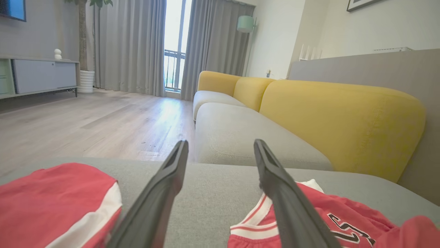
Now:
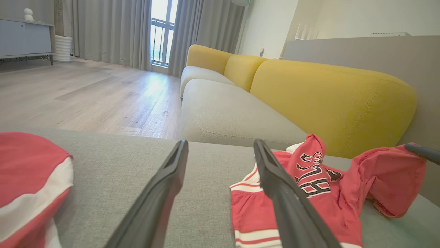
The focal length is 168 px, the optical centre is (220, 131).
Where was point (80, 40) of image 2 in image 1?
[102, 73]
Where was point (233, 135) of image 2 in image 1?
[247, 156]
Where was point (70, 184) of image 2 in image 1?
[121, 204]
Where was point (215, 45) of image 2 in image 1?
[223, 70]
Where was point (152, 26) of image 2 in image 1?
[165, 56]
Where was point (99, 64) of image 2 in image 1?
[118, 94]
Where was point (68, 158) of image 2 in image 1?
[115, 183]
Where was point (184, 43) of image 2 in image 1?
[195, 69]
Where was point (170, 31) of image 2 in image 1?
[182, 59]
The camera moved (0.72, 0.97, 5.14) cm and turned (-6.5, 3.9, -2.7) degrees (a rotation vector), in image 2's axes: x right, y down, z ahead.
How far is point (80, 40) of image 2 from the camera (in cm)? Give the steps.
Match in image 1: (102, 73)
Lens distortion: too large to triangulate
Depth by eye ≈ 285.3 cm
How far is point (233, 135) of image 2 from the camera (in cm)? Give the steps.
Match in image 1: (247, 156)
Lens distortion: small
Corrected for the turn = (247, 156) rotated by (6.5, -3.9, 2.7) degrees = (234, 138)
Shift in y = 138 − 135 = 3 px, too small to triangulate
Depth by eye ≈ 60.1 cm
